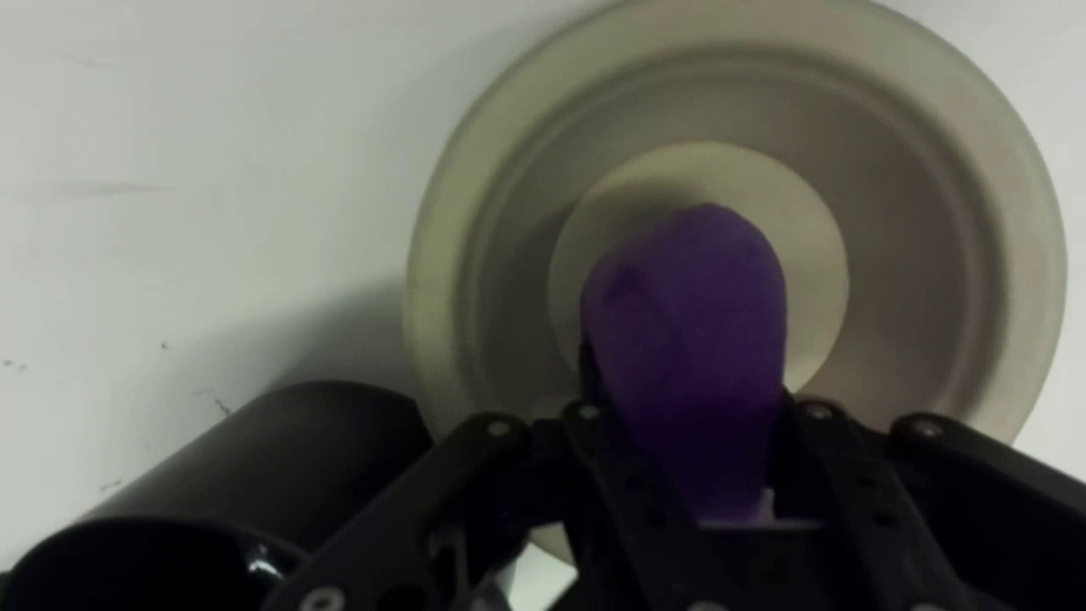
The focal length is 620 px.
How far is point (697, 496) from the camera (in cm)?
13.3
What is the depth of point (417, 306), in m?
0.165
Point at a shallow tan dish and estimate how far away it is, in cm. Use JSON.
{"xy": [1021, 254], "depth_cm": 14.4}
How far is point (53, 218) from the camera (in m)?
0.200
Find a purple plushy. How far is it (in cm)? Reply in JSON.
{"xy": [701, 306], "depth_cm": 13.3}
